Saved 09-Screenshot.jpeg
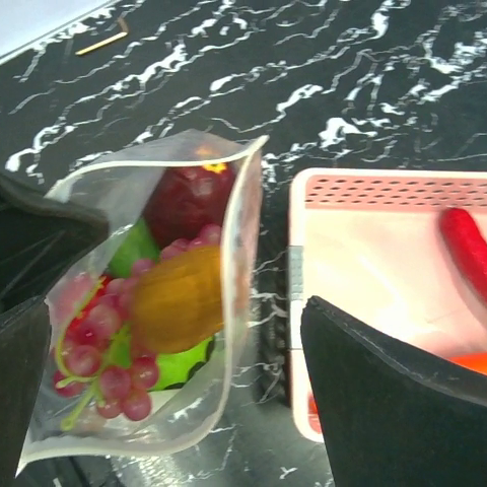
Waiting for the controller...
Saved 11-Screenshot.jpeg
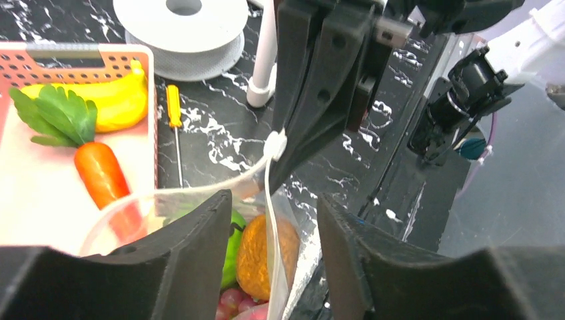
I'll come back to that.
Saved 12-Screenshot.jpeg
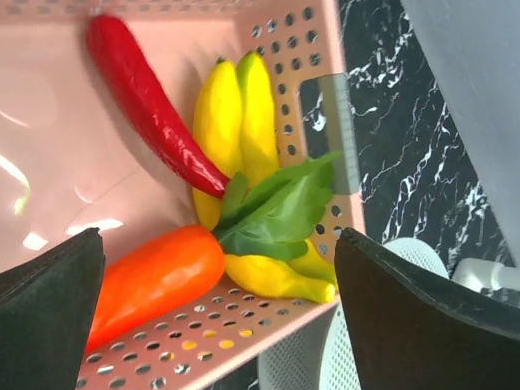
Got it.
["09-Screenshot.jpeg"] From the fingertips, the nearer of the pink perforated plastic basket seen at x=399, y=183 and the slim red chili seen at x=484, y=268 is the pink perforated plastic basket.
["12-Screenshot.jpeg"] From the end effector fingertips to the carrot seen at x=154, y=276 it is 106 millimetres.
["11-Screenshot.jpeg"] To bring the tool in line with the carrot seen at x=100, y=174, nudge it left.
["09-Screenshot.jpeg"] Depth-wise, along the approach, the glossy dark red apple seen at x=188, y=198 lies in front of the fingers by 140 millimetres.
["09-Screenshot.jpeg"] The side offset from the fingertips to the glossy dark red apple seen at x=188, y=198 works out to 9 millimetres to the right.
